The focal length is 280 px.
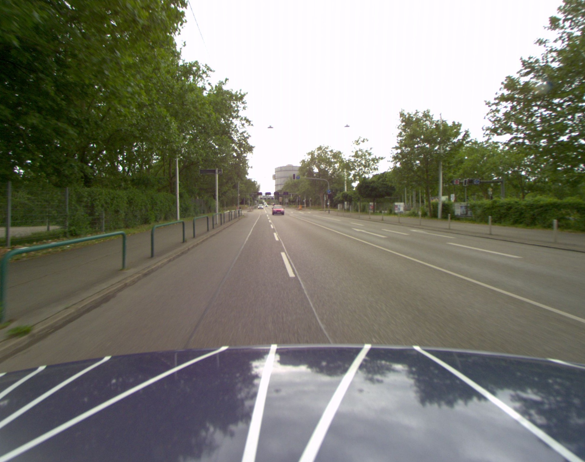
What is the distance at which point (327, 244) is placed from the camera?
11533 millimetres

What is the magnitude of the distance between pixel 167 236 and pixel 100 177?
7952mm

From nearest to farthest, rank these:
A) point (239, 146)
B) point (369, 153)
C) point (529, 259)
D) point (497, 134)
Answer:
1. point (529, 259)
2. point (497, 134)
3. point (239, 146)
4. point (369, 153)

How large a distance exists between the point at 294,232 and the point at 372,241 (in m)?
4.80

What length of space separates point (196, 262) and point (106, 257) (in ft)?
9.28

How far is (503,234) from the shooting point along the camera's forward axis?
602 inches

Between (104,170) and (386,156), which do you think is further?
(386,156)

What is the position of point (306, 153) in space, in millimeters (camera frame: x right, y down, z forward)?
(3189, -20340, 71494)

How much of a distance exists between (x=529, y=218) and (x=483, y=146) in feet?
131

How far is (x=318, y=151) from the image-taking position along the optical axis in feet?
226

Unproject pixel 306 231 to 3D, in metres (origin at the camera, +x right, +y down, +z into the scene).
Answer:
(0.69, 0.01, 16.44)

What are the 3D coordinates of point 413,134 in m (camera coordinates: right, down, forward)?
(9.65, -7.82, 22.48)

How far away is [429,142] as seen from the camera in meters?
22.9

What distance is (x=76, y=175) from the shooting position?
395 inches

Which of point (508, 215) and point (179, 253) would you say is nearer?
point (179, 253)

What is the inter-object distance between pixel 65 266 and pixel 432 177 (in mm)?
27976

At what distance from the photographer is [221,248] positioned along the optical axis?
35.3 ft

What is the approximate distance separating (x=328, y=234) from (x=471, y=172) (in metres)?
45.7

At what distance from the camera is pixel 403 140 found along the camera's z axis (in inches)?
1014

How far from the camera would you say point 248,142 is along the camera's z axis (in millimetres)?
29881

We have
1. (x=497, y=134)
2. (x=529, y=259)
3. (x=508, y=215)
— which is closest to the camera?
(x=529, y=259)

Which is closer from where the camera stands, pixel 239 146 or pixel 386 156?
pixel 239 146

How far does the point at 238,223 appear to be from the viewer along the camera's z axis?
23.5 meters
